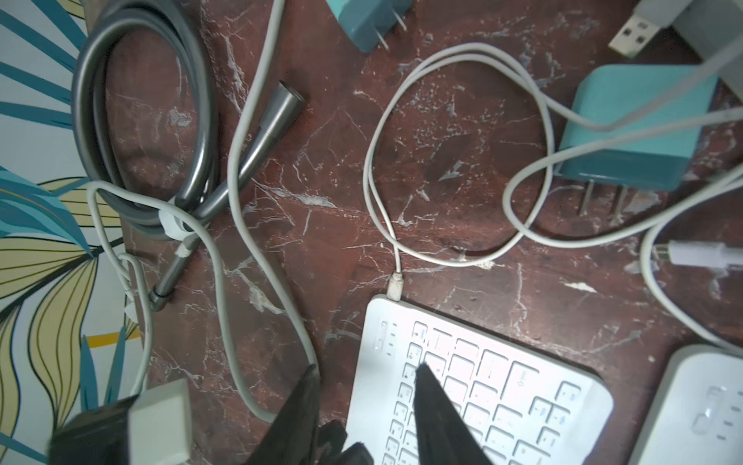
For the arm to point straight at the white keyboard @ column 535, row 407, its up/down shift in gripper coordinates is 3.0 inches down.
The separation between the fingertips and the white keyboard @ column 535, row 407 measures 5.3 inches.
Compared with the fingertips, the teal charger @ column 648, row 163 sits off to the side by 4.6 inches right.
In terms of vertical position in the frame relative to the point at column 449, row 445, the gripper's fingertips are further up.
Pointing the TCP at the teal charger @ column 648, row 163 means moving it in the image up.
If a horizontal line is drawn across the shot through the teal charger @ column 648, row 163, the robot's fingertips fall below it.
